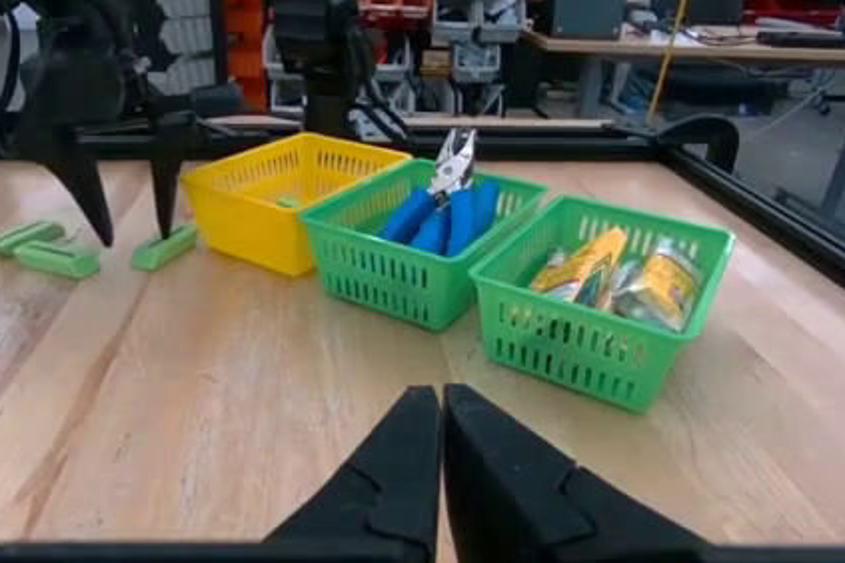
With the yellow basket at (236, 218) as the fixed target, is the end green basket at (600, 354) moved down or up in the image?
up
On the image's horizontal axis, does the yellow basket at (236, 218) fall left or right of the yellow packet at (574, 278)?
left
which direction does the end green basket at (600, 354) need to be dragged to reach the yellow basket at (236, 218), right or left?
left
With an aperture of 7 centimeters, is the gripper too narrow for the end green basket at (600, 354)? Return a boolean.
True
